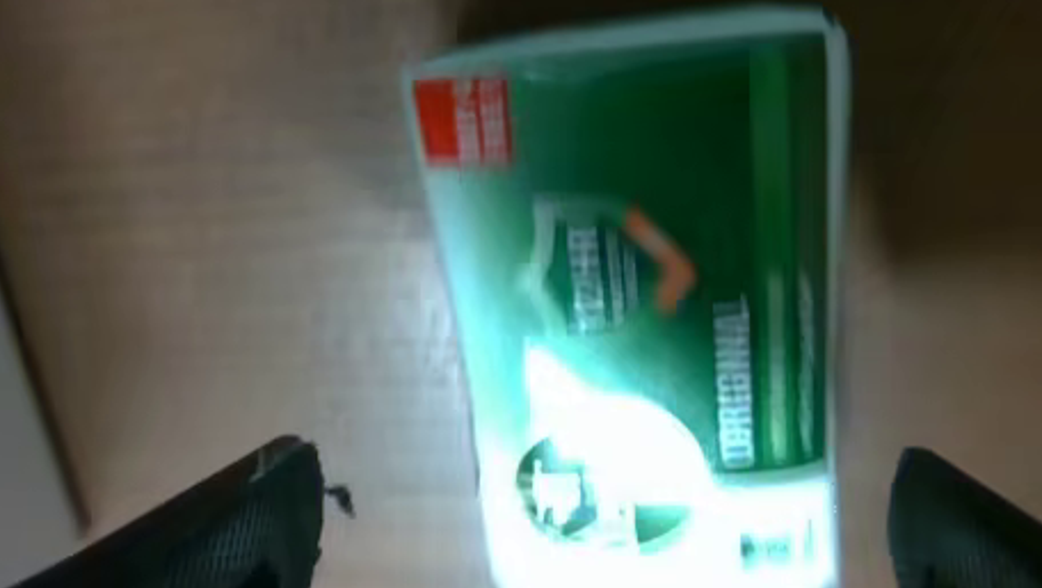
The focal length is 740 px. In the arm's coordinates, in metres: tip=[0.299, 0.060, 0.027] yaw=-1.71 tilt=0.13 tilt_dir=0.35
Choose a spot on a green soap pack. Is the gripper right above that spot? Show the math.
Green soap pack: pixel (631, 145)
Going straight down, the gripper lands at: (598, 471)
Gap right in the picture ≈ 0.003 m
Gap up in the picture ≈ 0.045 m
Picture right, in the arm's axes = (cos(yaw), sin(yaw)) = (cos(-1.71), sin(-1.71)) = (-0.139, -0.990)
Picture up, in the arm's axes = (-sin(yaw), cos(yaw)) = (0.990, -0.139)
Move = gap right · picture right + gap up · picture up = 0.003 · (-0.139, -0.990) + 0.045 · (0.990, -0.139) = (0.044, -0.009) m
Target = tip + move = (0.299, 0.060) + (0.044, -0.009) = (0.343, 0.051) m
Distance to move = √(0.044² + (-0.009)²) = 0.045 m
Lined up (within 0.02 m)? 0.045 ≥ 0.02, so no
